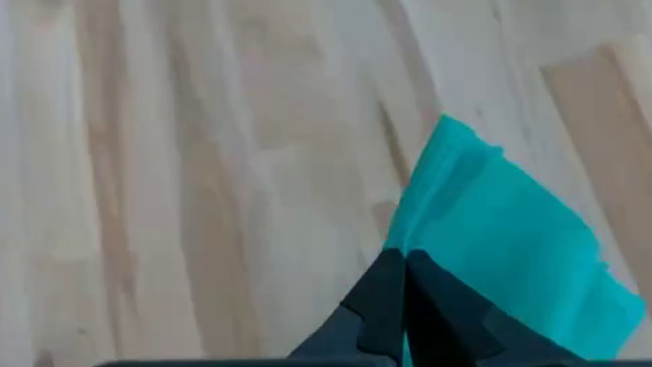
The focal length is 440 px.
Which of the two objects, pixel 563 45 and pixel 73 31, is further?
pixel 73 31

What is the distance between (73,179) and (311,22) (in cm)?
14.7

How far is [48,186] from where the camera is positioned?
24.1cm

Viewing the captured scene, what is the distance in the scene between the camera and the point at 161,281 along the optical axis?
0.21m

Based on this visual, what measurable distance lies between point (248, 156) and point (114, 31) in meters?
0.12

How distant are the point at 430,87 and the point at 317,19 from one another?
6.8cm

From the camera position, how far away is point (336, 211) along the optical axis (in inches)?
7.53

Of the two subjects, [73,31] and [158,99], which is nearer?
[158,99]

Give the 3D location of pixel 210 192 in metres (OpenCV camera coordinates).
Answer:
(-0.054, 0.005, 0.212)

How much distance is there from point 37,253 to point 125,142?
0.07 m

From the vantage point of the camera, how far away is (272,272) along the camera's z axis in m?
0.19

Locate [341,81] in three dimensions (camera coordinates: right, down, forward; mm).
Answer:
(8, -47, 205)

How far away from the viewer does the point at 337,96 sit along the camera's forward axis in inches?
8.03

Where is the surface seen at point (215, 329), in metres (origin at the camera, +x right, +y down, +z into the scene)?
(-0.048, 0.064, 0.195)

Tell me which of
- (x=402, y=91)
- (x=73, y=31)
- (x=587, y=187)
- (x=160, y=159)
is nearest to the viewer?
(x=587, y=187)

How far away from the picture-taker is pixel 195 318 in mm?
199

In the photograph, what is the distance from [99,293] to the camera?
217 mm

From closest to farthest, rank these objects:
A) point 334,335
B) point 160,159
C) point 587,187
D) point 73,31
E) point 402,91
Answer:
1. point 334,335
2. point 587,187
3. point 402,91
4. point 160,159
5. point 73,31

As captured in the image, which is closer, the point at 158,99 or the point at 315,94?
the point at 315,94

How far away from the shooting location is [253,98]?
21.7 centimetres

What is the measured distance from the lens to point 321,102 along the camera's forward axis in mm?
206

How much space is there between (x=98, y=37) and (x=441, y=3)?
189 mm

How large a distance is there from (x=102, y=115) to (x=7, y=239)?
80 millimetres
